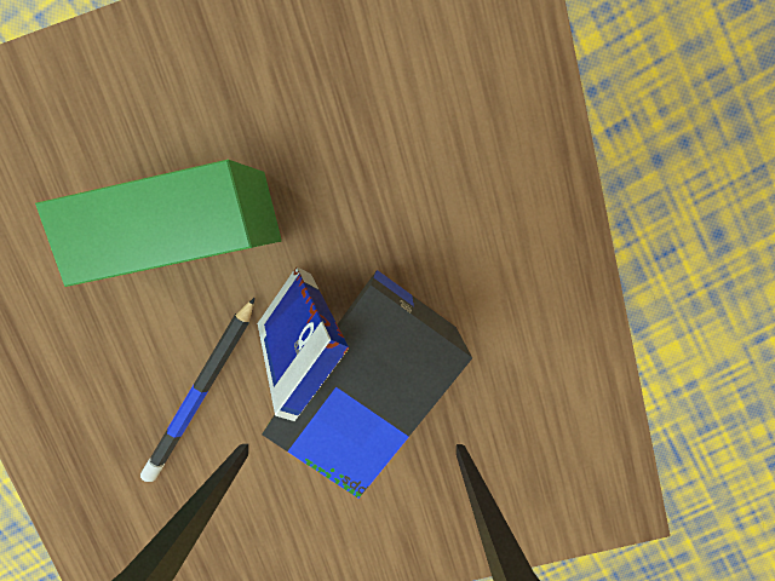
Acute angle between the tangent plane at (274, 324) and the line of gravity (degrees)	29
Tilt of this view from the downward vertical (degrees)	10
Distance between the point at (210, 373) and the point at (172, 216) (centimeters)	10.6
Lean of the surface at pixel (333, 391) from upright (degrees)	90
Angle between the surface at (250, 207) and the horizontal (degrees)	90
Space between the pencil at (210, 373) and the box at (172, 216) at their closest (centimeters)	3.0
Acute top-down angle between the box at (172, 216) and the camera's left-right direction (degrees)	12
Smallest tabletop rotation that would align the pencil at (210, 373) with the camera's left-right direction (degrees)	57
